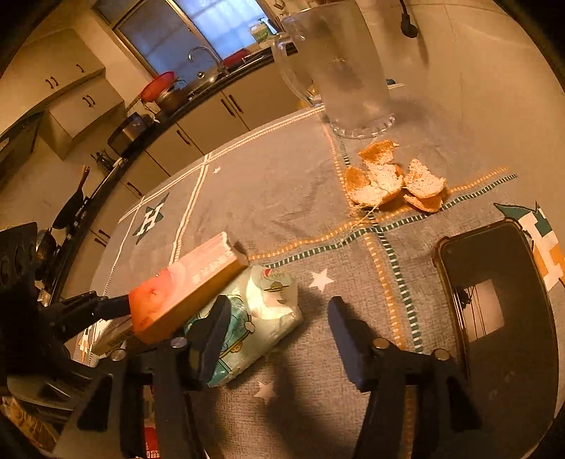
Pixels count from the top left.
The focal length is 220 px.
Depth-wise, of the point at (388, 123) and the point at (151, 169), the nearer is the point at (388, 123).
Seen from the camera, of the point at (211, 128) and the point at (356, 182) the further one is the point at (211, 128).
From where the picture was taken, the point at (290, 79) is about 21.3 cm away.
